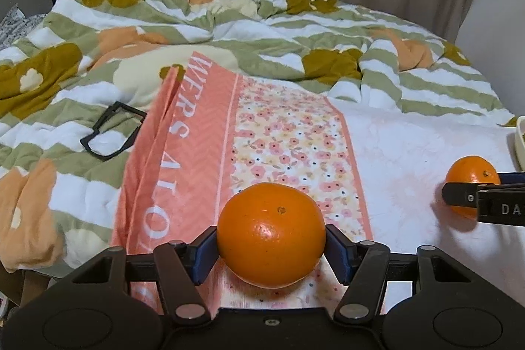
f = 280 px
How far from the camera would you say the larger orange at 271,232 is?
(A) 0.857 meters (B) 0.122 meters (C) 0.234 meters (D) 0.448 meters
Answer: B
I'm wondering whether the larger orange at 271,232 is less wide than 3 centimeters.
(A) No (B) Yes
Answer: A
